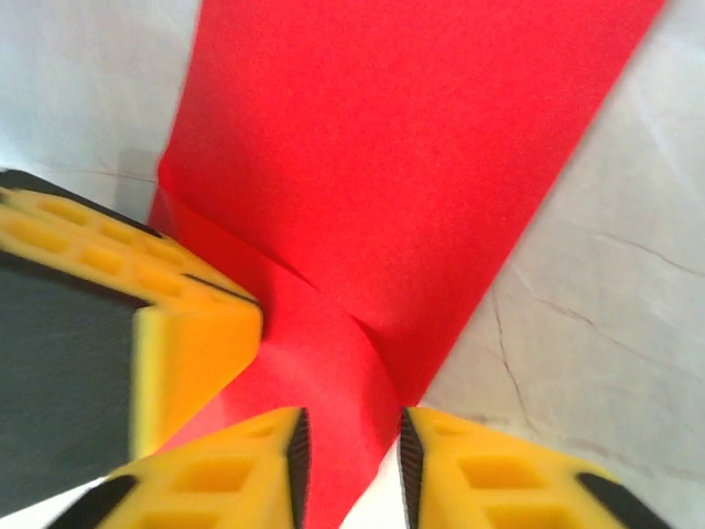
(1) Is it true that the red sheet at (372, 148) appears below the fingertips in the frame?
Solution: no
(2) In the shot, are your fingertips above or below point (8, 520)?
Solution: above
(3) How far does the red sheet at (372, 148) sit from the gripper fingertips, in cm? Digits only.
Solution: 6.2
